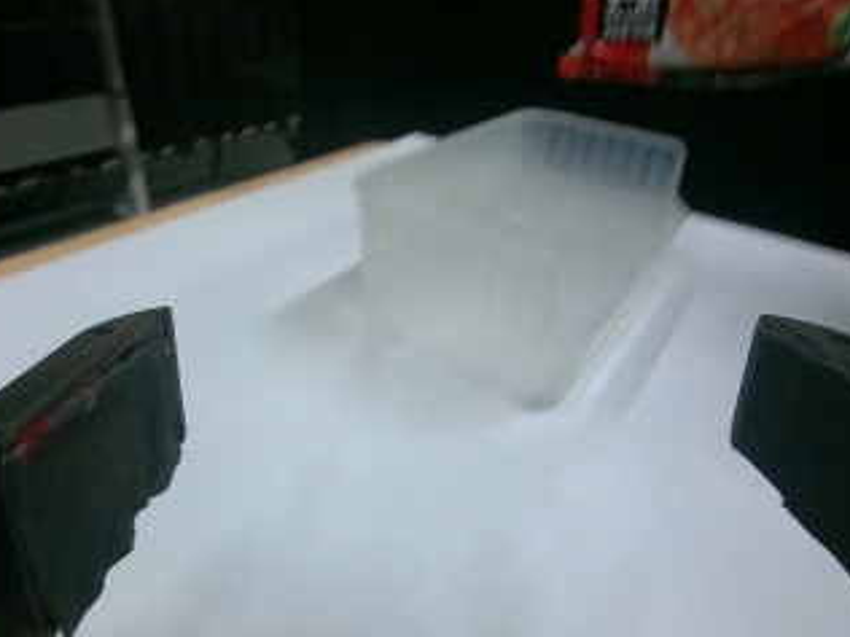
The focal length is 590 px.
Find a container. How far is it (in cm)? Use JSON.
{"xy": [480, 240], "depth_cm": 27.2}
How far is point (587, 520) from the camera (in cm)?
25.1
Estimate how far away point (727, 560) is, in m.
0.24
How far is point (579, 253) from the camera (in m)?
0.33
